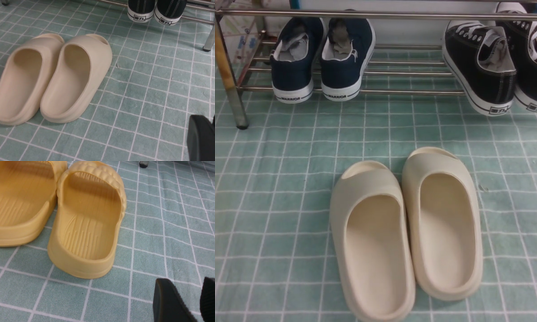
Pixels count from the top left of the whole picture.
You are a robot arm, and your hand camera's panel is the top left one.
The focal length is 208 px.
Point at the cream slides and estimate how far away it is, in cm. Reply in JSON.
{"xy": [49, 75], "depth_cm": 45.8}
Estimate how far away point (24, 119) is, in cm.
42.3
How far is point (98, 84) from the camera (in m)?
0.478
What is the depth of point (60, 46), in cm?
50.1
